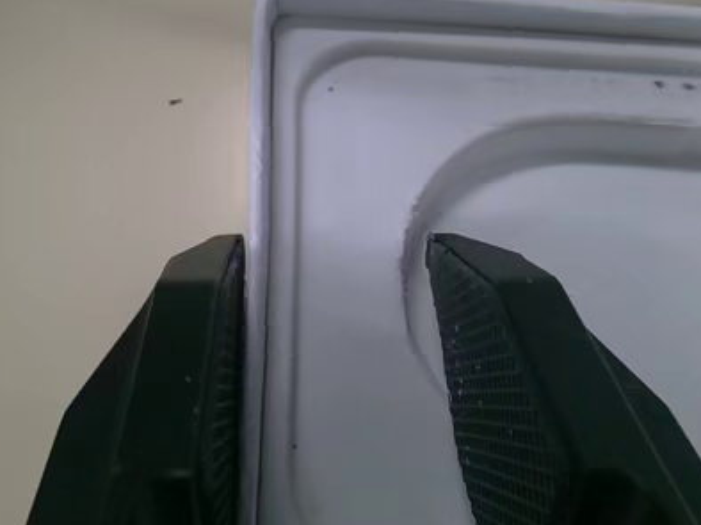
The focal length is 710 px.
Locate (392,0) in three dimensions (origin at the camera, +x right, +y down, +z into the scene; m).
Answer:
(0.007, -0.043, 0.114)

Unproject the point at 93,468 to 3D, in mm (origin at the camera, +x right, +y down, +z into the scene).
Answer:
(-22, 18, 60)

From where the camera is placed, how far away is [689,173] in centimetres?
12.2

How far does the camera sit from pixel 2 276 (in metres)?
0.104

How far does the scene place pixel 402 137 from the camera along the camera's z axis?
11.0cm

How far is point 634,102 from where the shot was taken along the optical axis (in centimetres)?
12.1

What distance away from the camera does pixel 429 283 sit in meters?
0.101

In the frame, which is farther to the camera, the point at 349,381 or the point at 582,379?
the point at 349,381

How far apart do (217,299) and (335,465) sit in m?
0.028

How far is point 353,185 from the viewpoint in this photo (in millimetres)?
105

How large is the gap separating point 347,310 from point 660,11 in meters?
0.077

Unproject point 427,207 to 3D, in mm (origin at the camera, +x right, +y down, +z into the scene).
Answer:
(11, -8, 108)

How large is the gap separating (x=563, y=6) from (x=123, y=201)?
0.080 metres

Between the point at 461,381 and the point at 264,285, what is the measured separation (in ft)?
0.092

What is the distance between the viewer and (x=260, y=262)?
9.5 cm

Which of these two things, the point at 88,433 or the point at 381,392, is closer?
the point at 88,433

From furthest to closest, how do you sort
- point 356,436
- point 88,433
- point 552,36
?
1. point 552,36
2. point 356,436
3. point 88,433

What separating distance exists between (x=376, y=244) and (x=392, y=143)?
18 millimetres

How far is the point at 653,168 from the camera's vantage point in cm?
12.1

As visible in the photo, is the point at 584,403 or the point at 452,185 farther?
the point at 452,185

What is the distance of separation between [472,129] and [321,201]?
0.093ft

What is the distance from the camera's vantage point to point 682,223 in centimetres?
11.8

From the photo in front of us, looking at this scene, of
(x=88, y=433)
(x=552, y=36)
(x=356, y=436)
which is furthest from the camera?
(x=552, y=36)
